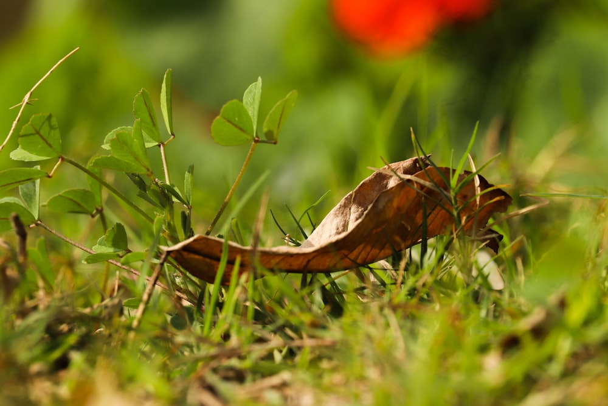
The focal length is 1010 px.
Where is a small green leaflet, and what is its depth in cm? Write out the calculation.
Position in the image: (166, 101)
Endpoints: (166, 69), (169, 133)
Size in the image = √((169 - 166)² + (133 - 69)²) = 64 px
Real size ≈ 1.4 cm
Distance = focal length · real size / size in the image = 1010 · 1.4 / 64 = 22.1 cm
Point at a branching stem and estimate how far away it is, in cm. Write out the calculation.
Position in the image: (233, 187)
Endpoints: (207, 235), (257, 141)
Size in the image = √((257 - 207)² + (235 - 141)²) = 106 px
Real size ≈ 2.3 cm
Distance = focal length · real size / size in the image = 1010 · 2.3 / 106 = 21.9 cm
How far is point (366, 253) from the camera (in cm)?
21.6
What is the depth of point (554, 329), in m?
0.175
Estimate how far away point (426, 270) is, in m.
0.211
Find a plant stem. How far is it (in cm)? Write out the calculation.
Position in the image: (109, 261)
Endpoints: (34, 223), (190, 300)
Size in the image = √((190 - 34)² + (300 - 223)²) = 174 px
Real size ≈ 3.8 cm
Distance = focal length · real size / size in the image = 1010 · 3.8 / 174 = 22.1 cm
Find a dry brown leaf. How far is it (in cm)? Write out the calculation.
Position in the image: (362, 223)
Endpoints: (186, 269), (500, 189)
Size in the image = √((500 - 186)² + (269 - 189)²) = 324 px
Real size ≈ 6.9 cm
Distance = focal length · real size / size in the image = 1010 · 6.9 / 324 = 21.5 cm
